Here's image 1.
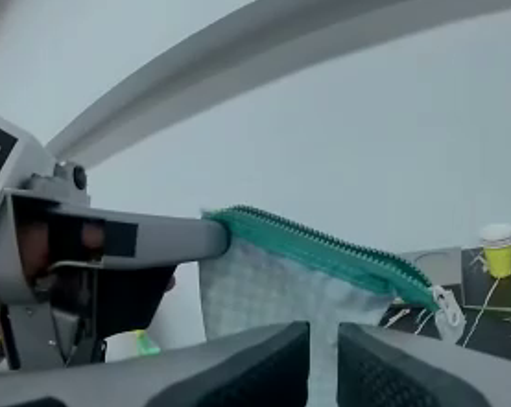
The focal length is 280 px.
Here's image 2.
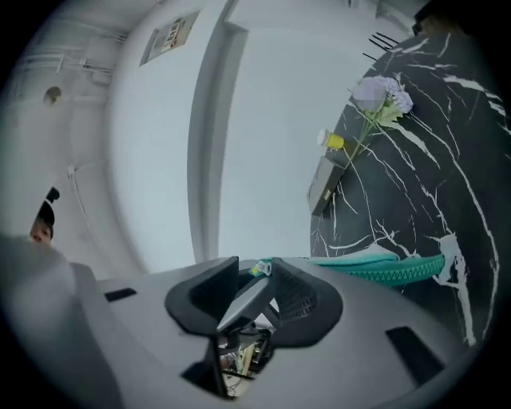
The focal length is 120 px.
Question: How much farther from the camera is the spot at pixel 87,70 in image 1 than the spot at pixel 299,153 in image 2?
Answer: 33.5 cm

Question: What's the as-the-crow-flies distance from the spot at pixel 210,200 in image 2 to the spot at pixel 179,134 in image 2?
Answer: 48.7 cm

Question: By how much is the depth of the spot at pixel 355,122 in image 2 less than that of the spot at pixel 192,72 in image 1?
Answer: 57.7 cm

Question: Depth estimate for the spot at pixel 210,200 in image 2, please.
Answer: 85.9 cm

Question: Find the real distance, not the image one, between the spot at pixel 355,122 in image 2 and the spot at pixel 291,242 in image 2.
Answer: 80.9 cm

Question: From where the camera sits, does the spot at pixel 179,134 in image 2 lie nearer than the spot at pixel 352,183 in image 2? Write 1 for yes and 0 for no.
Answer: 0

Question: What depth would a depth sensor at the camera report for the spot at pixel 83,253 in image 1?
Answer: 16.0 cm

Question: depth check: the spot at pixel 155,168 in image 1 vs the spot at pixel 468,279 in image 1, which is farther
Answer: the spot at pixel 155,168 in image 1

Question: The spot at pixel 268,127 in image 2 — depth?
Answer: 62.3 cm

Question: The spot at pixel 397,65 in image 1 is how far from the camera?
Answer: 60.3 cm

